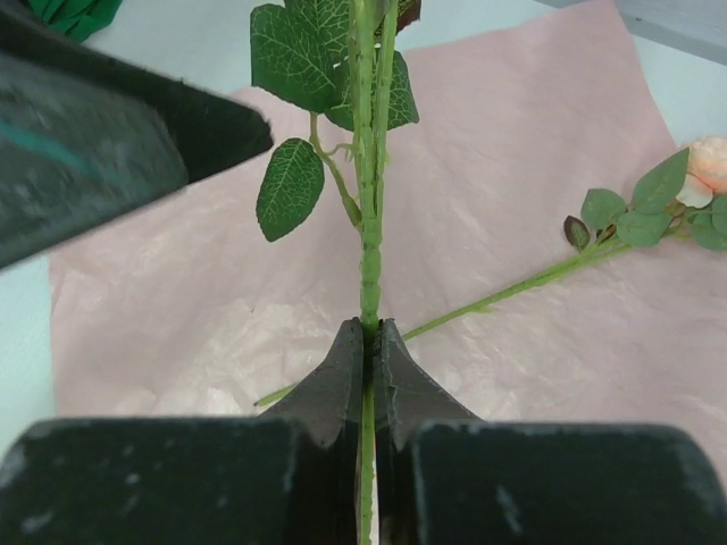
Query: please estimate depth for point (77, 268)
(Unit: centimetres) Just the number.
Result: 39.8
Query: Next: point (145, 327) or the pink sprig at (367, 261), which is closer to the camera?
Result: pink sprig at (367, 261)
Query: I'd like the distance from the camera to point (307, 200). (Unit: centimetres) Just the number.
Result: 13.4
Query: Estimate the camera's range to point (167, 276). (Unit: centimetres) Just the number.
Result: 39.1
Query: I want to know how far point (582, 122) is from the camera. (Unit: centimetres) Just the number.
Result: 40.9
